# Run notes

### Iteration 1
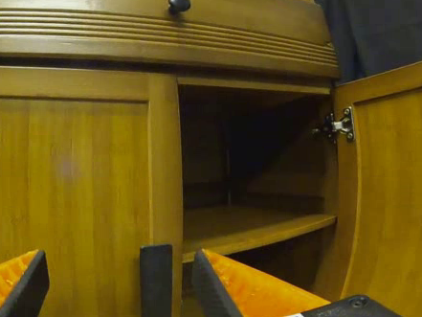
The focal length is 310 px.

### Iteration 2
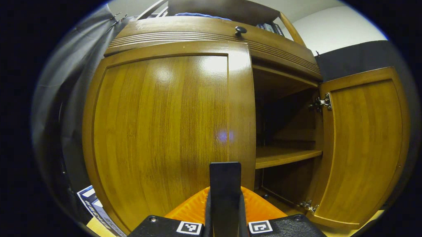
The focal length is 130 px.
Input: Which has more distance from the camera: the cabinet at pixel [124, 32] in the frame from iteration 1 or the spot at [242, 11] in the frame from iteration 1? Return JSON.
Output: {"result": "spot at [242, 11] in the frame from iteration 1"}
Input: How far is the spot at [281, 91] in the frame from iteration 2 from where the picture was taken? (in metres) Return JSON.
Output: {"result_m": 0.359}
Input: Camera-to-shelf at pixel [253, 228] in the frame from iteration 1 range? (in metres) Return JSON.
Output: {"result_m": 0.410}
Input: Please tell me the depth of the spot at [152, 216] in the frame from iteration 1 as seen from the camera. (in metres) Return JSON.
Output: {"result_m": 0.277}
